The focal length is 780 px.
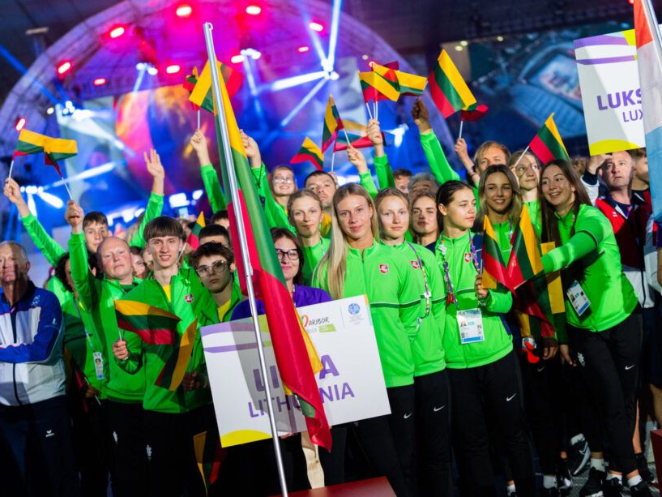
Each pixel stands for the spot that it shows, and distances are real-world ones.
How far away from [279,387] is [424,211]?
176cm

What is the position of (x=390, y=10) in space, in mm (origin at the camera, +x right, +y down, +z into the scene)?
(866, -3429, 11260)

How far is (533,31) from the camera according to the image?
11.2 meters

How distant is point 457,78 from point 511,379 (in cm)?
251

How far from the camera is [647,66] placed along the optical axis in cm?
355

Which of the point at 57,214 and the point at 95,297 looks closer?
the point at 95,297

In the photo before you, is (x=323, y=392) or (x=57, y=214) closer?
(x=323, y=392)

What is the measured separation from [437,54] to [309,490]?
917 centimetres

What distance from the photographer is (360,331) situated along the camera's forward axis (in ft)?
11.6

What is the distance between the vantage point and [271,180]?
244 inches

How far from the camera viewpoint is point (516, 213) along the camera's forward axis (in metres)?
4.72

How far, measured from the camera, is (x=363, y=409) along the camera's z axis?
3485 mm

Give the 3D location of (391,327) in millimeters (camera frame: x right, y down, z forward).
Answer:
(318, 411, 4075)

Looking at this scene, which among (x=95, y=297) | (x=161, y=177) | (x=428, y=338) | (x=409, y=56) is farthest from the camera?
(x=409, y=56)

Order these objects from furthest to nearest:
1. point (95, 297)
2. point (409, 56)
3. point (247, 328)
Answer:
point (409, 56)
point (95, 297)
point (247, 328)

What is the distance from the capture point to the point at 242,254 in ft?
10.1

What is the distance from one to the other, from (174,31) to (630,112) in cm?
837

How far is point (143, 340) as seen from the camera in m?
4.36

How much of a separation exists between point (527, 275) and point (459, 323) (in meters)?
0.47

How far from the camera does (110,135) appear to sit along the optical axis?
11710 millimetres

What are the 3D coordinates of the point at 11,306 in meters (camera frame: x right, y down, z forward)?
(-2.05, 0.37, 5.00)

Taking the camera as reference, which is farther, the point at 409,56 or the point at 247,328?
the point at 409,56

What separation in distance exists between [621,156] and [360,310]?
2.69 metres
